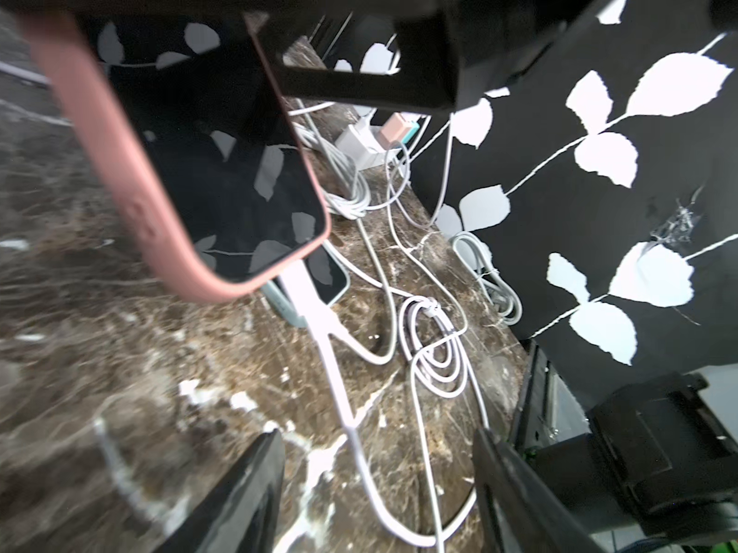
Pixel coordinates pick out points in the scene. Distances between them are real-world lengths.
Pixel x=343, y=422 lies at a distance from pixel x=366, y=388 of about 4.2 cm.
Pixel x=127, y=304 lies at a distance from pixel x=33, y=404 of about 4.6 cm.
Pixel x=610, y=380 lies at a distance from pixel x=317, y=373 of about 54.2 cm.
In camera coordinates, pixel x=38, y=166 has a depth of 15.1 cm.
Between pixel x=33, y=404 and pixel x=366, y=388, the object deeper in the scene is pixel x=366, y=388.
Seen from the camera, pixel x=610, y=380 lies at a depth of 50.7 cm.
